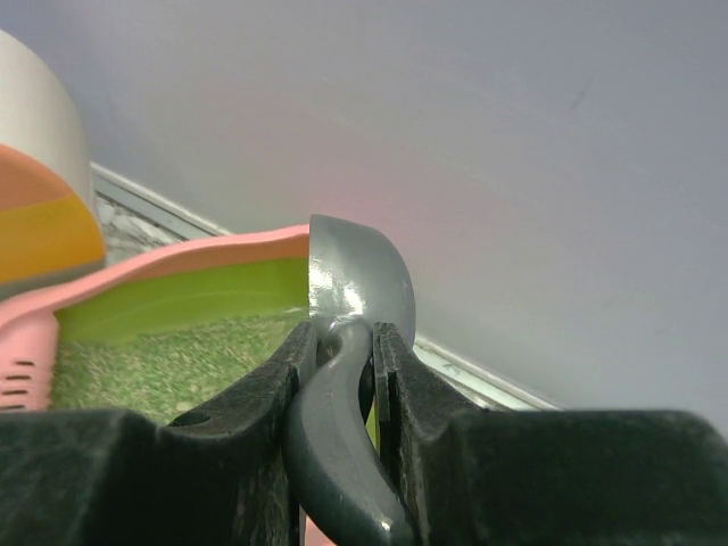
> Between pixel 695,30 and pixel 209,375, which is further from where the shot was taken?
pixel 209,375
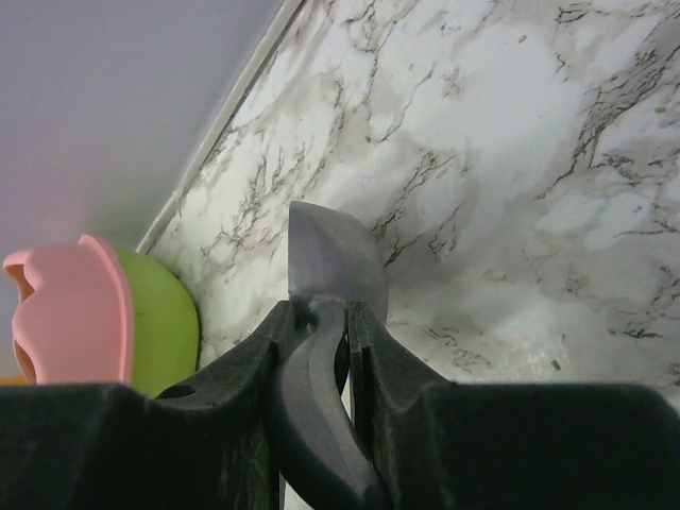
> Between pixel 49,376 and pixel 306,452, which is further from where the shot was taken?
pixel 49,376
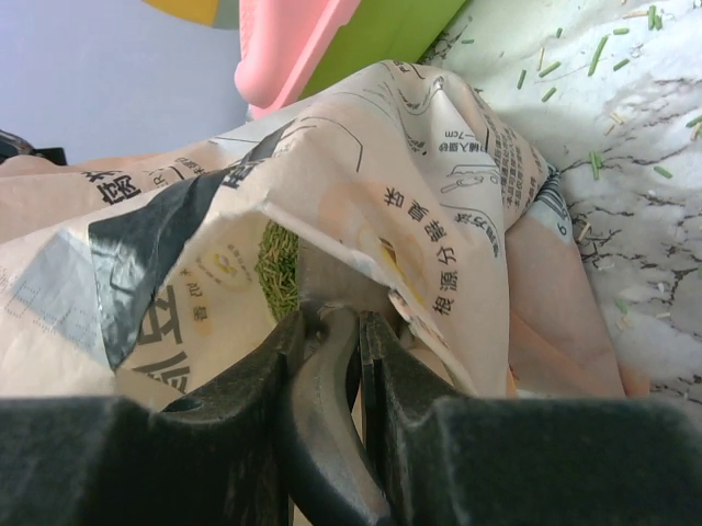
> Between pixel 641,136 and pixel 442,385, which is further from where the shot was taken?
pixel 641,136
